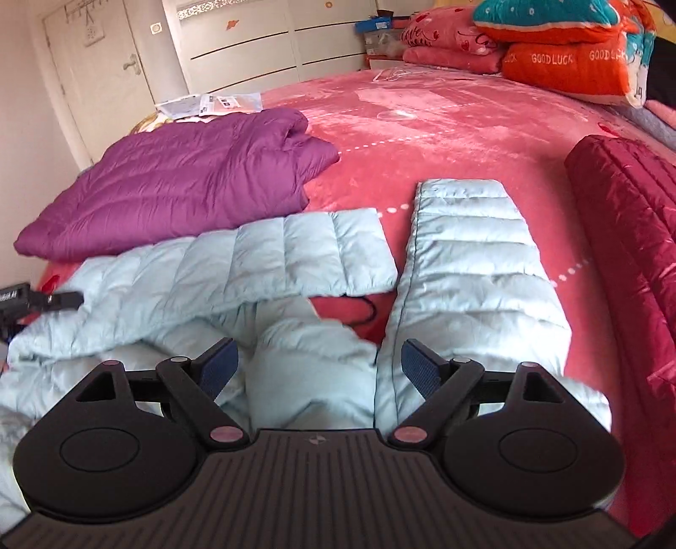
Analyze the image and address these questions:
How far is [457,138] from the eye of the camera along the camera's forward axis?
0.449m

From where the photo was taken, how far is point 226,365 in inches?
4.37

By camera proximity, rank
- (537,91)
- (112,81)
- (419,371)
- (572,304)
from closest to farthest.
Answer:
1. (419,371)
2. (572,304)
3. (537,91)
4. (112,81)

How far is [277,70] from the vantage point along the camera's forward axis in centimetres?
190.4

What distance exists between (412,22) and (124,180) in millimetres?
1522

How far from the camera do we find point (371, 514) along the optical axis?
38 mm

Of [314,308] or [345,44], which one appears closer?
[314,308]

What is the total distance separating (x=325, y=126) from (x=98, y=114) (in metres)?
2.572

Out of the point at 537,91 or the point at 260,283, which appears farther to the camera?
the point at 537,91

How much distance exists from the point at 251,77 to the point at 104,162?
191.1 centimetres

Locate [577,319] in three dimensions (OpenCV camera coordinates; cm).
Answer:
(19.5, 3.6, 18.7)

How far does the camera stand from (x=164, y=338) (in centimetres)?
21.7

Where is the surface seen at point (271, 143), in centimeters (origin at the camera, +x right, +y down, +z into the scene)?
(-6.6, -15.3, 34.5)

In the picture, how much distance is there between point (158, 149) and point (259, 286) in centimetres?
29.8

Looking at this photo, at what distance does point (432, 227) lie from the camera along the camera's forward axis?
0.278 meters

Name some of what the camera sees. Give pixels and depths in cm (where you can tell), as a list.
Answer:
- pink bedspread (444, 123): 51.0 cm
- orange quilt (566, 68)

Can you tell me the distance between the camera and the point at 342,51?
196.0cm

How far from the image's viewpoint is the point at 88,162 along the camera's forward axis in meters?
2.075
